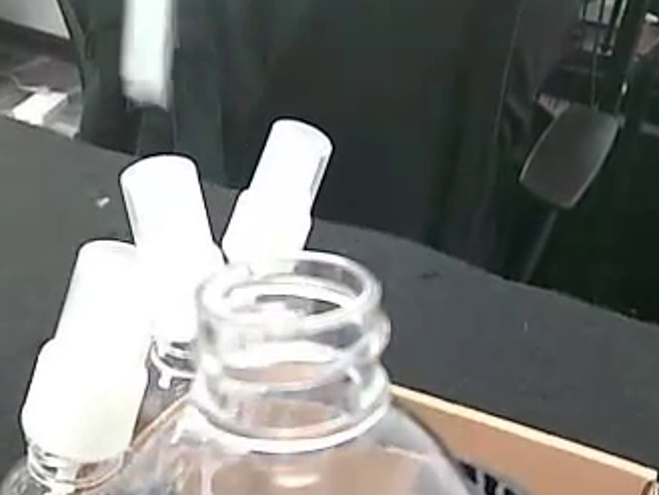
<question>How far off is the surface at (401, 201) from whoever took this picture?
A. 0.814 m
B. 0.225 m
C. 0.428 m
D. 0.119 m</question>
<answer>A</answer>
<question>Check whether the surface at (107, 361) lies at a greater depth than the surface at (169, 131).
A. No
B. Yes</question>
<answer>A</answer>
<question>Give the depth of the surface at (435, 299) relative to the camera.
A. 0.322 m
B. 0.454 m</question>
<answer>B</answer>
